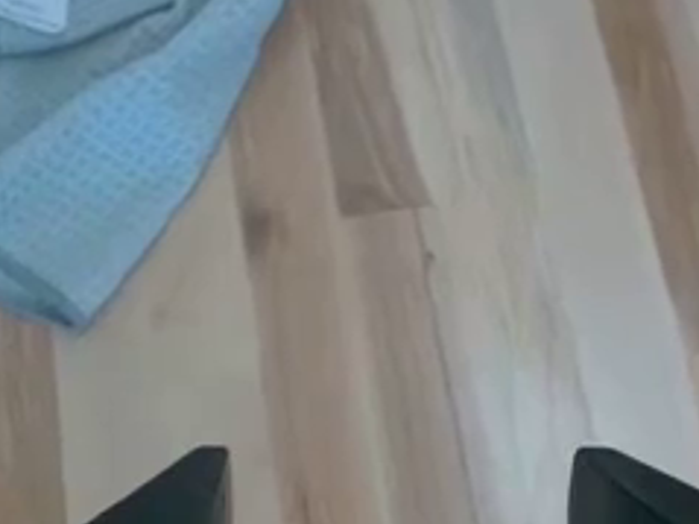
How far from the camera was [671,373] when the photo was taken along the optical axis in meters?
0.395

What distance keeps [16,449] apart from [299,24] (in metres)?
0.230

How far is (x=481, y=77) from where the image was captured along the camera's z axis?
0.440 meters

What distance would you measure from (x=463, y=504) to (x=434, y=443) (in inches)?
1.07

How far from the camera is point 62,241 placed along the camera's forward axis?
1.323 feet

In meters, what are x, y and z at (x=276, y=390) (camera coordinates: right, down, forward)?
(-0.031, 0.054, 0.395)

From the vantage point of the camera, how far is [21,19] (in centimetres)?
42.2

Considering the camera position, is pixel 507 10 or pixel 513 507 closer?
pixel 513 507

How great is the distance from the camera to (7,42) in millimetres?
420

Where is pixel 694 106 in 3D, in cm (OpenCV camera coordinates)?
(15.3, -6.8, 43.3)

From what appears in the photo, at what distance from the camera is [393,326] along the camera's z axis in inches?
15.87

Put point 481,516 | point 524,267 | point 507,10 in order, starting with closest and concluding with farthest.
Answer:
point 481,516, point 524,267, point 507,10

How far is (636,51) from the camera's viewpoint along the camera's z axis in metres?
0.443

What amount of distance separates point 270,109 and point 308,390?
13.1 cm

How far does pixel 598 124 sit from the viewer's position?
1.415 ft

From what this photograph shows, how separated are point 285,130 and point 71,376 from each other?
144 mm

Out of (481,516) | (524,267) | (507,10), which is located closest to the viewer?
(481,516)

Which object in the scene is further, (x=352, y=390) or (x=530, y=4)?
(x=530, y=4)

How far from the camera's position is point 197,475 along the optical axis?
95 mm

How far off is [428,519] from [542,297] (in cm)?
10.5

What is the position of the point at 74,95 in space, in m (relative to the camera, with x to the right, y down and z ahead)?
(-0.119, -0.072, 0.410)

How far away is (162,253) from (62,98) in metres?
0.082

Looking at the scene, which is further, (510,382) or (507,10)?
(507,10)
